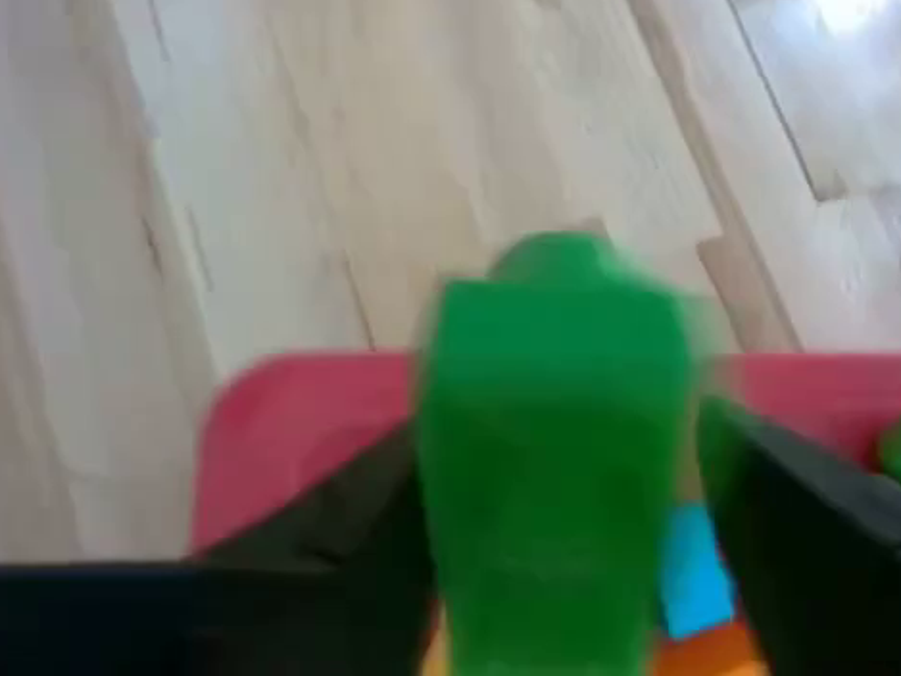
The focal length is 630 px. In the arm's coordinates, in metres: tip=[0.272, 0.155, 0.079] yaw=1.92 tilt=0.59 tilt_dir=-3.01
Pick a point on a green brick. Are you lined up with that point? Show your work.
Green brick: pixel (550, 446)
Where the gripper would land: (586, 430)
Error right in the image ≈ -0.012 m
Error up in the image ≈ -0.004 m
Image right, in the arm's axes = (cos(yaw), sin(yaw)) = (cos(1.92), sin(1.92)) = (-0.342, 0.940)
Image up, in the arm's axes = (-sin(yaw), cos(yaw)) = (-0.940, -0.342)
Move = error right × image right + error up × image up = -0.012 × (-0.342, 0.940) + (-0.004) × (-0.940, -0.342) = (0.008, -0.010) m
Goal = tip + move = (0.272, 0.155) + (0.008, -0.010) = (0.280, 0.145) m
Distance to move = √(0.008² + (-0.010)²) = 0.013 m
Lined up (within 0.02 m)? 0.013 < 0.02, so yes
